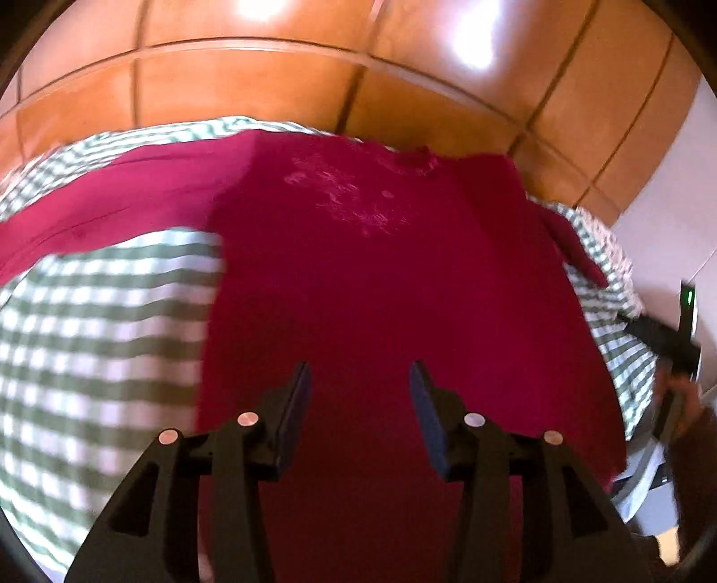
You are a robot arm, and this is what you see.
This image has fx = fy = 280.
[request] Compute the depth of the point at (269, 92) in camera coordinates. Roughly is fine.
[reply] About 0.35m
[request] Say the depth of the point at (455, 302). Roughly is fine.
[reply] About 0.23m
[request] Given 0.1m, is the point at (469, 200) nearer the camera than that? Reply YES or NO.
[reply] NO
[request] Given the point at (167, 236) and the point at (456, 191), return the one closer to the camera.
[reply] The point at (167, 236)
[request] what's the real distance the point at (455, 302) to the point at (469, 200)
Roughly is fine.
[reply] About 0.19m
